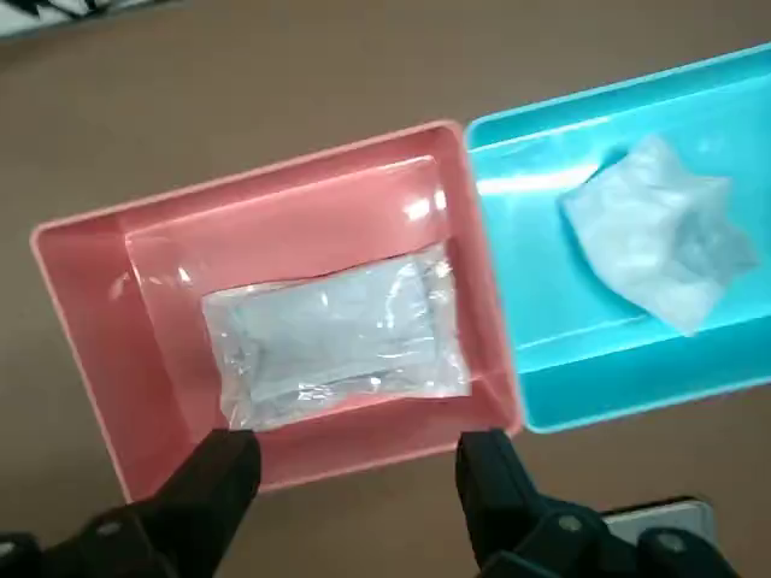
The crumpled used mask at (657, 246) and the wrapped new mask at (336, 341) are 12.1 inches apart.
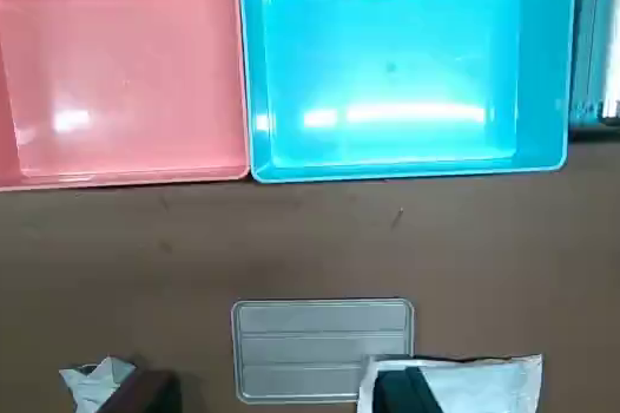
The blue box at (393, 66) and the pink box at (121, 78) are 12.9 inches apart.
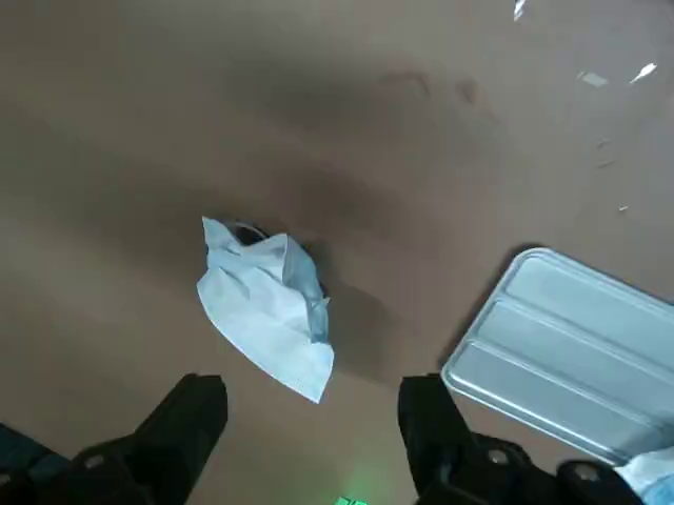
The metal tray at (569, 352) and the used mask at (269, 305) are 9.7 inches apart.
